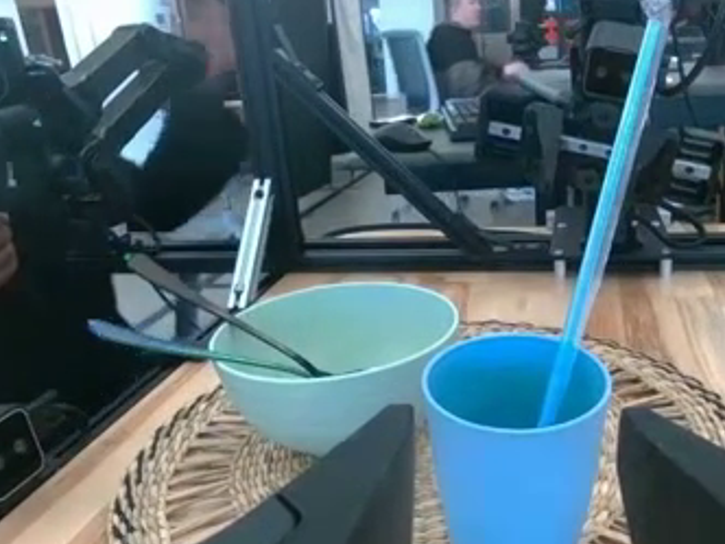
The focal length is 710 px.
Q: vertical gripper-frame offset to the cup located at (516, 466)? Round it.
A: Down: 10 cm
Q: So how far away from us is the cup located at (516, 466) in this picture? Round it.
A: 27 cm
